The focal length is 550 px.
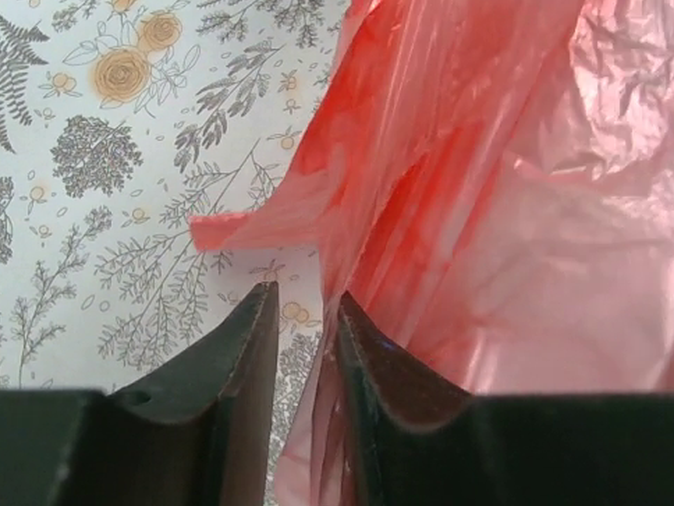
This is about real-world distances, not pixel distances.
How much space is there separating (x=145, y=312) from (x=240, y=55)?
183mm

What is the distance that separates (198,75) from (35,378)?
22.2cm

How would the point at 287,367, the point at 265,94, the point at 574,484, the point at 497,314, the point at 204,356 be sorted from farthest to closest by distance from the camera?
the point at 265,94, the point at 287,367, the point at 497,314, the point at 204,356, the point at 574,484

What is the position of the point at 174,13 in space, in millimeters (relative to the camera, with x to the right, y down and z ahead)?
(-114, -168, 370)

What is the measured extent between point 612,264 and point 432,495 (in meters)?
0.20

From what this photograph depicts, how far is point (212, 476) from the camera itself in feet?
0.20

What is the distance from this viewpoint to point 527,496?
31 mm

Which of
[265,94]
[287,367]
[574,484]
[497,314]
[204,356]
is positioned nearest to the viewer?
[574,484]

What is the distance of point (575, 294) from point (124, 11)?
34.2cm

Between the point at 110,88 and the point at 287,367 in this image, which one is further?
the point at 110,88

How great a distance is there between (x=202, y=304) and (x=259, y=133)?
117mm

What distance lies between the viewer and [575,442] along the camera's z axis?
3.3 centimetres

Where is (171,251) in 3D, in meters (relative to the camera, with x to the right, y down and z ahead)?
(-0.106, -0.001, 0.345)

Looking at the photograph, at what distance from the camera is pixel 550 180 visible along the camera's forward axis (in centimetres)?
22.3

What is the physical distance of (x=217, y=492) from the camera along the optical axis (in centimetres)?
6.4

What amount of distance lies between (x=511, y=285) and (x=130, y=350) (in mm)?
234

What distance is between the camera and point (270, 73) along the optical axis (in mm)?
362

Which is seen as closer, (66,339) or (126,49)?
(66,339)

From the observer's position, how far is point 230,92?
1.183ft

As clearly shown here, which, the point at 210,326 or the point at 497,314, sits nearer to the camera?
the point at 497,314

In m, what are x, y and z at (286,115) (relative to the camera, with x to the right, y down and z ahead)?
(-0.034, -0.091, 0.357)

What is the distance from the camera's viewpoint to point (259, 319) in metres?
0.11

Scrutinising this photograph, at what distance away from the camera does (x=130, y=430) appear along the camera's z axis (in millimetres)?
41
